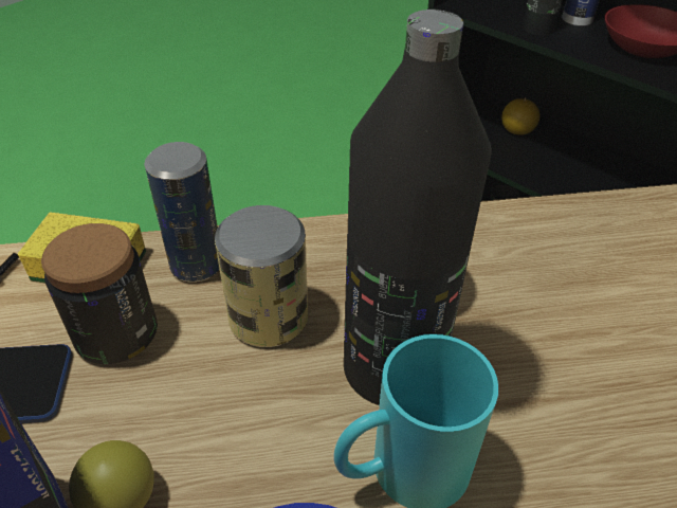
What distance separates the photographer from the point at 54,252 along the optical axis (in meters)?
0.50

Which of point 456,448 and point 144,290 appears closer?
point 456,448

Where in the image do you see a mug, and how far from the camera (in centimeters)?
(433, 397), 49.0 centimeters

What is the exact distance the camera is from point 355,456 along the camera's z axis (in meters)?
0.50

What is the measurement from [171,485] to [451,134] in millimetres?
328

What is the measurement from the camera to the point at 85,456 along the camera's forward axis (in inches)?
17.30

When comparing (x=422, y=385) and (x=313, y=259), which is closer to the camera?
(x=422, y=385)

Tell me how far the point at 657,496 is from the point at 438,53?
370mm

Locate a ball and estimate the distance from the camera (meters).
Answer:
[111,476], 0.426 meters

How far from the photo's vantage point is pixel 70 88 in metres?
2.23

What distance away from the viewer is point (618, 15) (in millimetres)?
1180

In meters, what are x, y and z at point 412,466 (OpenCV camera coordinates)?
(0.049, 0.142, 0.427)

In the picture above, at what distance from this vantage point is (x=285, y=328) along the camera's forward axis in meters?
0.56

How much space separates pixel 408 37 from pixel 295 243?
211 millimetres

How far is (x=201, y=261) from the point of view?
0.61 meters

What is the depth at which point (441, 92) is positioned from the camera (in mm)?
353

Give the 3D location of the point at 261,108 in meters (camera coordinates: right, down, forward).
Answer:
(-0.259, -0.491, 2.150)

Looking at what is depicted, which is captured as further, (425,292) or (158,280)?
(158,280)

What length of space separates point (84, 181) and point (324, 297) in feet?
4.78

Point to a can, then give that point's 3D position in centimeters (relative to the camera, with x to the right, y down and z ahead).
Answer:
(184, 209), at (-13.5, -3.9, 55.9)
